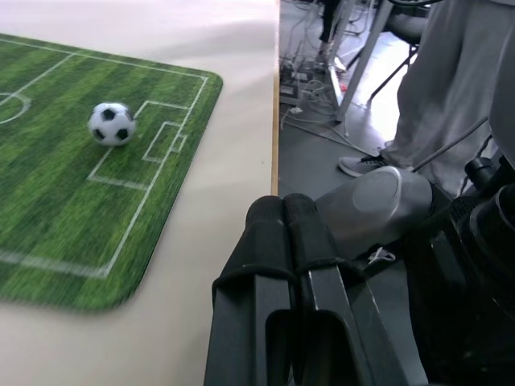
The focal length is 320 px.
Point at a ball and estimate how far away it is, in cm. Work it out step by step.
Pixel: (111, 125)
Opposite edges: (88, 124), (135, 124)
Span in pixels = 135 - 88 = 47 px
Actual span ≈ 2.3 cm
Distance from the camera = focal length × actual span / span in pixels = 320 × 2.3 / 47 = 15.7 cm
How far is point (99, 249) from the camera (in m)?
0.13
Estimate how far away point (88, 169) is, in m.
0.17
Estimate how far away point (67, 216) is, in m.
0.14
